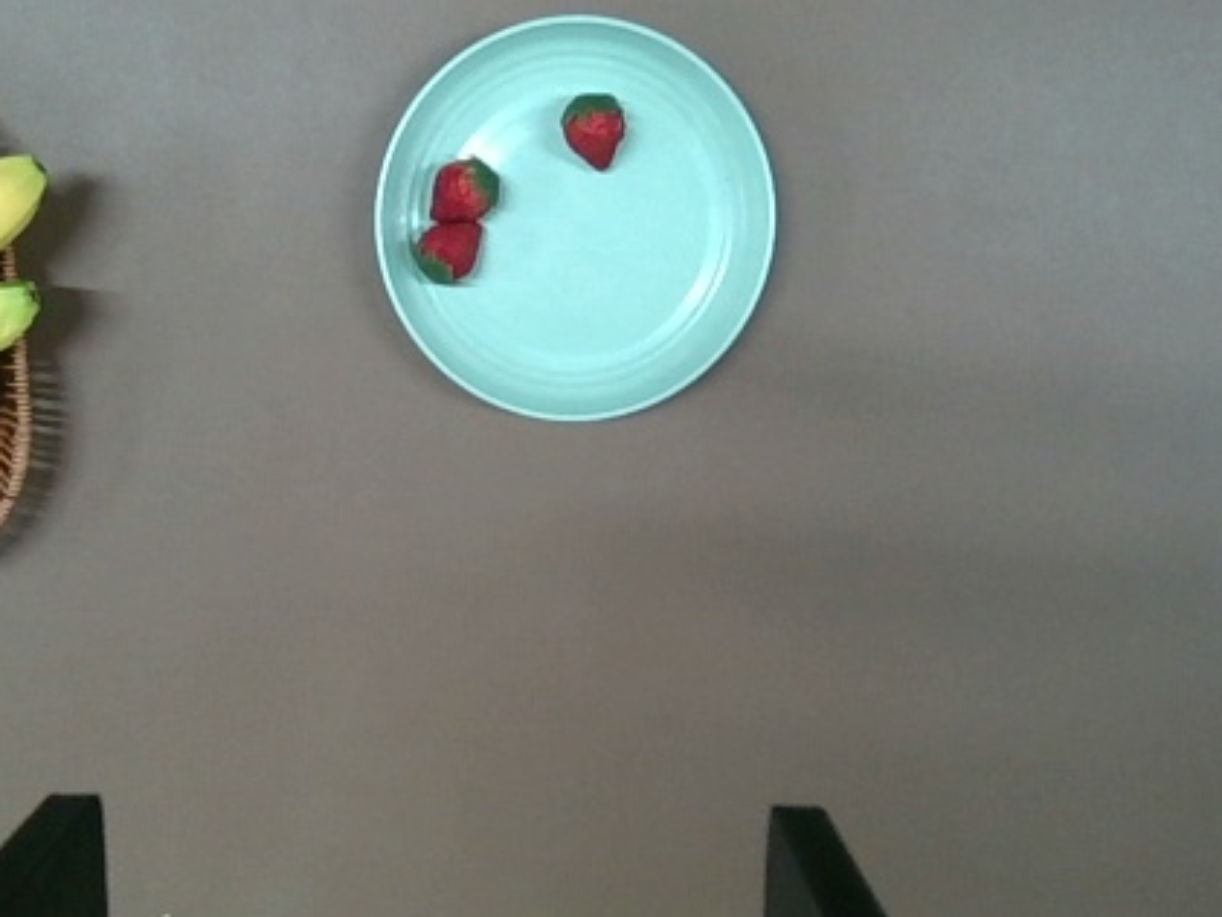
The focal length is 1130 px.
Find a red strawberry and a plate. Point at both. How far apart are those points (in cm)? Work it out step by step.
Red strawberry: pixel (593, 114), depth ≈ 54.0 cm
Plate: pixel (611, 285), depth ≈ 58.2 cm
Offset across the image ≈ 7.7 cm
Depth offset = 58.2 − 54.0 = 4.2 cm
Straight-line distance = √(offset across the image² + depth offset²) = √(7.7² + 4.2²) = 8.8 cm
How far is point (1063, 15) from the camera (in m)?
0.555
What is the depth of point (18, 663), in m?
0.644
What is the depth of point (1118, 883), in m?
0.654
